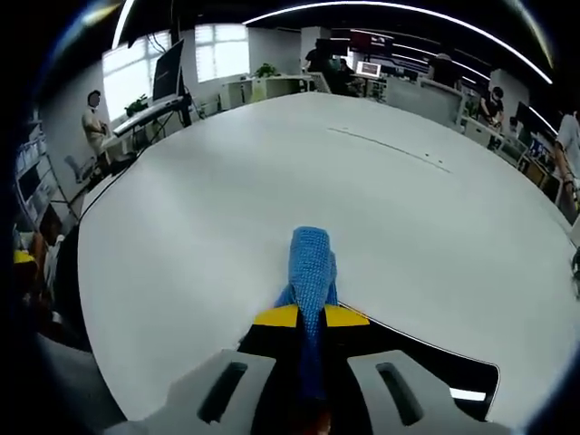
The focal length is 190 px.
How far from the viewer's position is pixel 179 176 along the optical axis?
27.4 cm

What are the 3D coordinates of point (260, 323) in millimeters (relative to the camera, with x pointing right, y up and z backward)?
(-19, -50, -81)

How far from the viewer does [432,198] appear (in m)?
0.227

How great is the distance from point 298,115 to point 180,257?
1.652ft

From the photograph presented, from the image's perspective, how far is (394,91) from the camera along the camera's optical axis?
76.7 centimetres

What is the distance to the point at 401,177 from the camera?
26.4 cm

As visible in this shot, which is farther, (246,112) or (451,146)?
(246,112)

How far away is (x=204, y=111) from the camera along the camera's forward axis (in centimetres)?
365.6

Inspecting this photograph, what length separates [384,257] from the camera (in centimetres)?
16.3

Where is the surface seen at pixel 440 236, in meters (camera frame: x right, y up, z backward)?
(0.162, -0.018, -0.178)

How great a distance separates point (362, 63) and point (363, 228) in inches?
115.13

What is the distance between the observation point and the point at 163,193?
0.788 feet

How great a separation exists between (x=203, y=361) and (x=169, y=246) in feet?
0.411

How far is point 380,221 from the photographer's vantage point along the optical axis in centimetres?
19.6

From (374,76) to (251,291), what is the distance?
2919 millimetres

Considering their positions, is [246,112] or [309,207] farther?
[246,112]

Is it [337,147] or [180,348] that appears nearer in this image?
[180,348]
